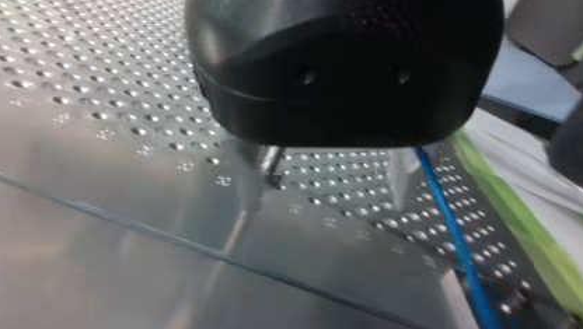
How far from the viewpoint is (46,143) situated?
0.182 metres

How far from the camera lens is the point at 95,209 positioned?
161mm

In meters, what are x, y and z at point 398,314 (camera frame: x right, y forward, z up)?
(0.046, 0.181, -0.065)

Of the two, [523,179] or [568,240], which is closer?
[568,240]

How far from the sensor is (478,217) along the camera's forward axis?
1.038 feet

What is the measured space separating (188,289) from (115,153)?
0.274 feet

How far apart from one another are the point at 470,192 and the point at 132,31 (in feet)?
1.011

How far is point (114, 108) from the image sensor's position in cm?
23.1

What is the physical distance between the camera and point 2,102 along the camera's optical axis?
19.4 cm

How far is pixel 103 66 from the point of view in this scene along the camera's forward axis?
0.885ft

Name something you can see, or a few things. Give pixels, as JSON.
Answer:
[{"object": "blue cable", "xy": [456, 231]}]

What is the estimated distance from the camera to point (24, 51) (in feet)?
0.814

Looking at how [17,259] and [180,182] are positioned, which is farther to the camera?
[180,182]

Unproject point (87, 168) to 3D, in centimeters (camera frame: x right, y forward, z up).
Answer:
(-8.5, 17.9, -0.2)

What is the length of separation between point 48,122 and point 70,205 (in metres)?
0.059

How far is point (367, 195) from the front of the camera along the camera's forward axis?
10.58 inches

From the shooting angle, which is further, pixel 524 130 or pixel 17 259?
pixel 524 130

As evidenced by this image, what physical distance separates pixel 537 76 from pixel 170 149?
3.703ft
